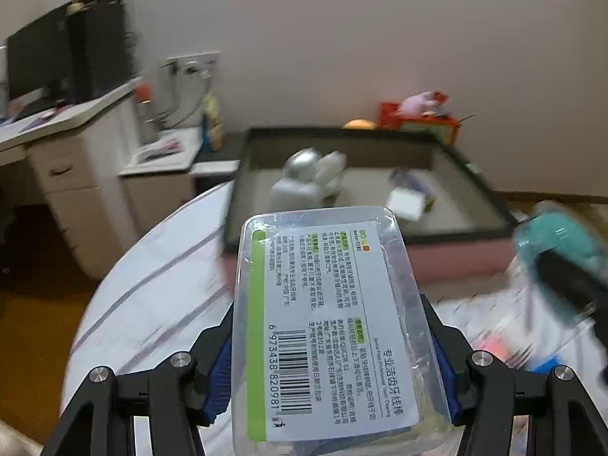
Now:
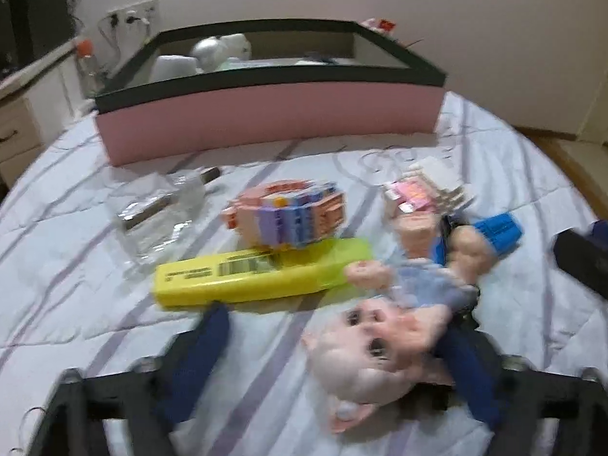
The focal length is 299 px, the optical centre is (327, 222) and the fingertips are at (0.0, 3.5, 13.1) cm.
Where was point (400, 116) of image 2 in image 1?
[482, 267]
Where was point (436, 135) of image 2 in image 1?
[507, 276]
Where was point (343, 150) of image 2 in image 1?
[441, 301]
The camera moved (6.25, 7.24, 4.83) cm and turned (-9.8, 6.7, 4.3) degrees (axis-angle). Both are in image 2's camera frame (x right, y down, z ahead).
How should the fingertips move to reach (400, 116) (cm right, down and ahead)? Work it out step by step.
Same point in image 1: (482, 267)
Lens distortion: too large to triangulate
Estimated depth ≈ 23.2 cm
Right of the camera ≈ 6.1 cm
Down from the camera ≈ -8.8 cm
From the fingertips = (right, down, depth) - fingertips = (6.1, -8.8, 23.2) - (0.0, 3.5, 13.1) = (6.1, -12.3, 10.1) cm
Is that point where the fingertips would close? no
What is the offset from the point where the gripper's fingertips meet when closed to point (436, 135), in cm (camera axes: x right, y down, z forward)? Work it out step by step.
Same point in image 1: (507, 276)
Lens distortion: too large to triangulate
Estimated depth ≈ 24.6 cm
Right of the camera ≈ 9.7 cm
Down from the camera ≈ -7.7 cm
From the fingertips = (right, down, depth) - fingertips = (9.7, -7.7, 24.6) - (0.0, 3.5, 13.1) = (9.7, -11.2, 11.5) cm
Is that point where the fingertips would close? no
